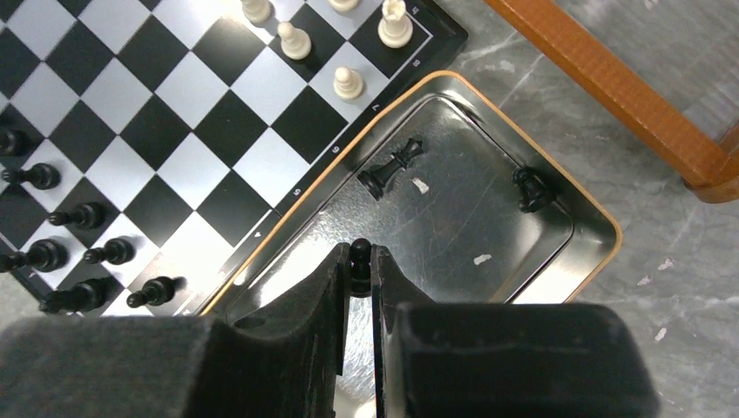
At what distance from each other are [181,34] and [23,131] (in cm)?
11.2

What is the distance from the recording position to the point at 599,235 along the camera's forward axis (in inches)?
7.15

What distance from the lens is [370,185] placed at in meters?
0.20

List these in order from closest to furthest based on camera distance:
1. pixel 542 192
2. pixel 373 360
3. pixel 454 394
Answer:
pixel 454 394
pixel 542 192
pixel 373 360

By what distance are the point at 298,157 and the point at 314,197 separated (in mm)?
25

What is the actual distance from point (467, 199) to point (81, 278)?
232 millimetres

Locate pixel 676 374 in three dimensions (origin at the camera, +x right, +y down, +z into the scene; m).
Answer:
(0.170, 0.095, 0.212)

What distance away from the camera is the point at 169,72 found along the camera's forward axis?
8.39 inches

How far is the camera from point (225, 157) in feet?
0.70

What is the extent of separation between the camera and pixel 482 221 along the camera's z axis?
21.6 cm

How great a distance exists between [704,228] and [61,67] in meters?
0.38

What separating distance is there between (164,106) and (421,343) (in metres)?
0.23

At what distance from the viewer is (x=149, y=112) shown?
0.21 metres

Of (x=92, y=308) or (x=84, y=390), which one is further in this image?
(x=92, y=308)

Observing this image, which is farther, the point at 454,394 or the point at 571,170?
the point at 571,170

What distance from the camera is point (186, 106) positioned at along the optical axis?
213 millimetres

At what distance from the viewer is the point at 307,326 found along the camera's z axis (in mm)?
72

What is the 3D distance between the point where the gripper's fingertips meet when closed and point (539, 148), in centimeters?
9.1

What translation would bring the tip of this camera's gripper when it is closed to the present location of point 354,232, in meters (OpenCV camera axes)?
(-0.007, -0.004, 0.072)

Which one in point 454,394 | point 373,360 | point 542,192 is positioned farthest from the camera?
point 373,360

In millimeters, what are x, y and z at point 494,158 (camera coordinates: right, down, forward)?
(67, -27, 214)

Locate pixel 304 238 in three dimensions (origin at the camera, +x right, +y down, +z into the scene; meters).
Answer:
(-0.042, 0.018, 0.223)

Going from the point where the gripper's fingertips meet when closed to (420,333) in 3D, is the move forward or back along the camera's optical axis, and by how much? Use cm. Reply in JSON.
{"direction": "back", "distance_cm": 11.6}

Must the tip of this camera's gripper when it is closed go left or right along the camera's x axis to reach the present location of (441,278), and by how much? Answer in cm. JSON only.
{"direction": "right", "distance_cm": 4.3}

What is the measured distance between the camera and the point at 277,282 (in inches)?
8.88

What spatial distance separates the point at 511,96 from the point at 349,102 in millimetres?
92
